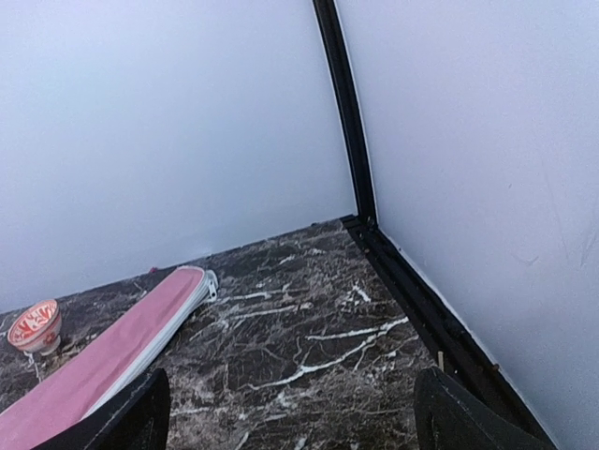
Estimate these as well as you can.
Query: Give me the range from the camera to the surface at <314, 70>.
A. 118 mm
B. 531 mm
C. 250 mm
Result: B.
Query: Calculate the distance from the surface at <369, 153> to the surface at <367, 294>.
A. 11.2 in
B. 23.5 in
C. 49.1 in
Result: A.
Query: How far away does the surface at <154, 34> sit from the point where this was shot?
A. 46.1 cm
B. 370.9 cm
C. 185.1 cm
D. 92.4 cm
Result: A.
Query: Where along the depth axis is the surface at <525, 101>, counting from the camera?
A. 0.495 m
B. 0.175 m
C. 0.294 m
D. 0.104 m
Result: B.
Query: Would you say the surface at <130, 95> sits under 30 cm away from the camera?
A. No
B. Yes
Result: A.
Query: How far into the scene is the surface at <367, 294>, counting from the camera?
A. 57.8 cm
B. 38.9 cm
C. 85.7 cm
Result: B.
